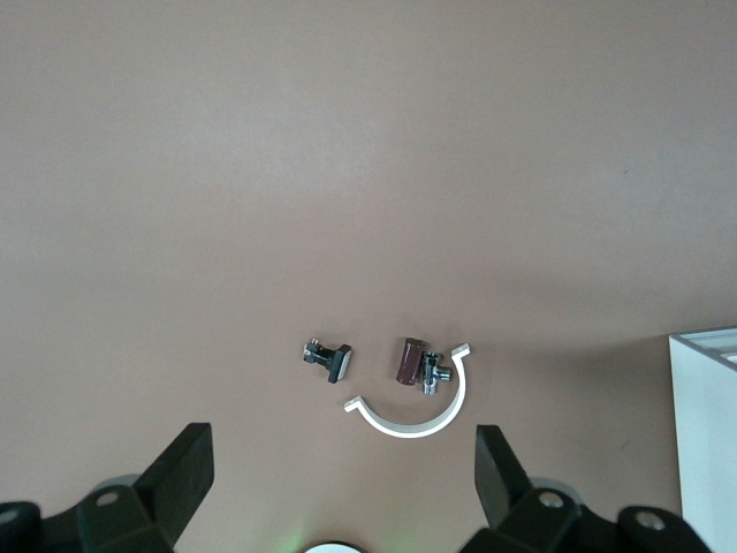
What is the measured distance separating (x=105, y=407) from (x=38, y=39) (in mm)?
548

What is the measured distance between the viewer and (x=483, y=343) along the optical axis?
2.070 feet

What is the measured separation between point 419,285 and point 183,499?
51.5cm

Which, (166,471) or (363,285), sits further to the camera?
(363,285)

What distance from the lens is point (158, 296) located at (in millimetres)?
670

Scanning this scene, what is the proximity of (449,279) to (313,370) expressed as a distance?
0.789 ft

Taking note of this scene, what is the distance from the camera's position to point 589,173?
57.9 cm

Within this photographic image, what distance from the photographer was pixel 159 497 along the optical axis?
0.377ft

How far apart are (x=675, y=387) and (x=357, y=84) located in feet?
1.94

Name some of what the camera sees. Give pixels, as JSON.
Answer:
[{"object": "button", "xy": [333, 548]}]

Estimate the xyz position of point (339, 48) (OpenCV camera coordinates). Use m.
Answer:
(-0.043, -0.306, 0.584)

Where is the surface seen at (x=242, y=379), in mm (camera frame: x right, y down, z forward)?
(-197, 149, 678)

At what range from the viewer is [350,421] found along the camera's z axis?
0.67 metres

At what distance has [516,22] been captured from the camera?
557 millimetres

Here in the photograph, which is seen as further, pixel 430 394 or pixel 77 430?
pixel 77 430

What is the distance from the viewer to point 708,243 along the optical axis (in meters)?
0.58

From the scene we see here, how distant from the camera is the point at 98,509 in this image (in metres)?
0.10

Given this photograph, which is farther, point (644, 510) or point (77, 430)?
point (77, 430)
